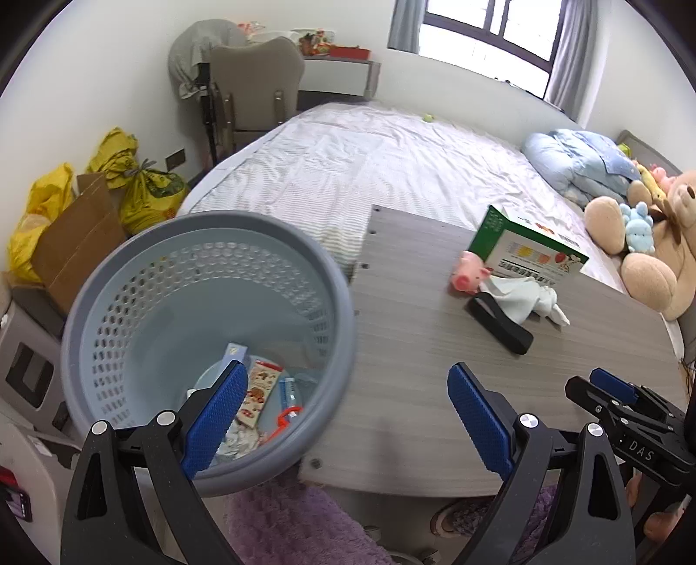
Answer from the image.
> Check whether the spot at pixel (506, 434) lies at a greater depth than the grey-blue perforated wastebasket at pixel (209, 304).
No.
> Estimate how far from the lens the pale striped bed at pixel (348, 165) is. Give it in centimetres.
61.7 centimetres.
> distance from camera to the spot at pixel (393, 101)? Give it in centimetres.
136.1 centimetres.
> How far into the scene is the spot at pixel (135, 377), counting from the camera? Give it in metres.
0.220 metres.
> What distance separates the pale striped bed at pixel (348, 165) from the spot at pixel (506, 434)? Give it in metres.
0.661 metres.
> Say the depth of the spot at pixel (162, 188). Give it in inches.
36.1 inches.
